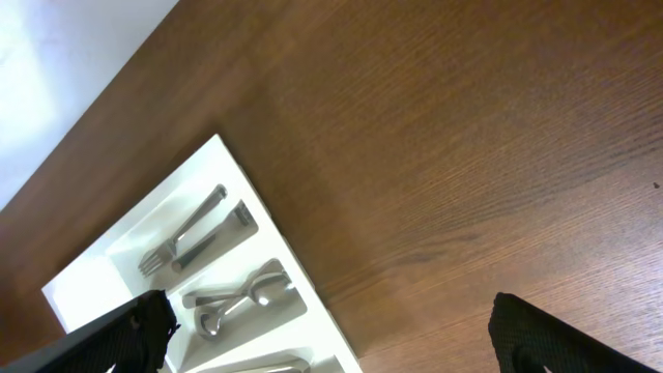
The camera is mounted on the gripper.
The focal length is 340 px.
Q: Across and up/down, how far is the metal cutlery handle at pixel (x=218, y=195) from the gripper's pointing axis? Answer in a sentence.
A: To line the gripper up with the metal cutlery handle at pixel (x=218, y=195) in its own frame, it should move 143 millimetres to the left and 118 millimetres down.
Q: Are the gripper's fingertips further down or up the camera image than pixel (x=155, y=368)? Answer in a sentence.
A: In the camera image, the gripper's fingertips appear further up.
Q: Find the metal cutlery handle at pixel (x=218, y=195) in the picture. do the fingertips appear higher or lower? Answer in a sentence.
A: The fingertips are lower in the picture.
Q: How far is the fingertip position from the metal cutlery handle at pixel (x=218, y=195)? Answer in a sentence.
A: Measured at the fingertips, my distance to the metal cutlery handle at pixel (x=218, y=195) is 363 millimetres.
